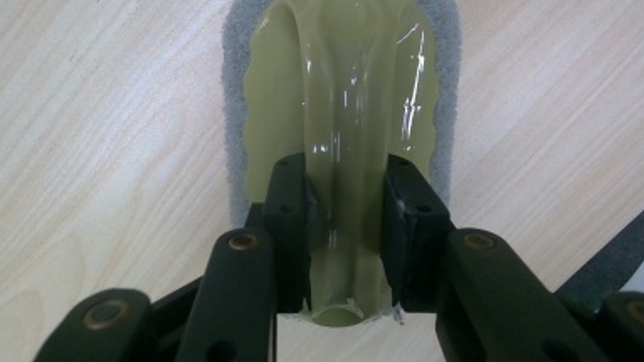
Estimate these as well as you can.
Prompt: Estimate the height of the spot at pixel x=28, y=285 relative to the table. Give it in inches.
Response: Its height is 0.0 inches.

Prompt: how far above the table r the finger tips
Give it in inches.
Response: I'd estimate 3.2 inches.

